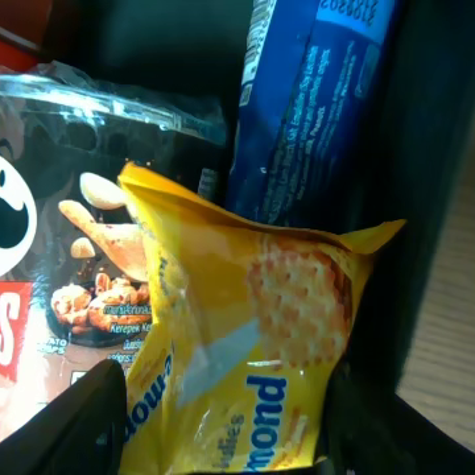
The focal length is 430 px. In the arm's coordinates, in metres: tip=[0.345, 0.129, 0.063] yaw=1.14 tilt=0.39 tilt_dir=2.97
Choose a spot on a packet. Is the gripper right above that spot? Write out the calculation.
Packet: pixel (314, 45)
Where the gripper would land: (220, 392)
Gap right in the image ≈ 0.022 m
Gap up in the image ≈ 0.085 m
Image right, in the arm's axes = (cos(yaw), sin(yaw)) = (cos(1.14), sin(1.14)) = (0.418, 0.909)
Image up, in the arm's axes = (-sin(yaw), cos(yaw)) = (-0.909, 0.418)
Move = gap right * image right + gap up * image up = 0.022 * (0.418, 0.909) + 0.085 * (-0.909, 0.418) = (-0.068, 0.056) m
New position = tip + move = (0.345, 0.129) + (-0.068, 0.056) = (0.277, 0.185) m
Distance to move = sqrt((-0.068)^2 + 0.056^2) = 0.088 m
Lined up (within 0.02 m)? 0.088 >= 0.02, so no
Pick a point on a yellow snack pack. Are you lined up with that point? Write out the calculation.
Yellow snack pack: pixel (256, 284)
Where the gripper would land: (220, 392)
Gap right in the image ≈ 0.008 m
Gap up in the image ≈ 0.026 m
Image right, in the arm's axes = (cos(yaw), sin(yaw)) = (cos(1.14), sin(1.14)) = (0.418, 0.909)
Image up, in the arm's axes = (-sin(yaw), cos(yaw)) = (-0.909, 0.418)
Move = gap right * image right + gap up * image up = 0.008 * (0.418, 0.909) + 0.026 * (-0.909, 0.418) = (-0.020, 0.018) m
New position = tip + move = (0.345, 0.129) + (-0.020, 0.018) = (0.325, 0.147) m
Distance to move = sqrt((-0.020)^2 + 0.018^2) = 0.027 m
Lined up (within 0.02 m)? 0.027 >= 0.02, so no
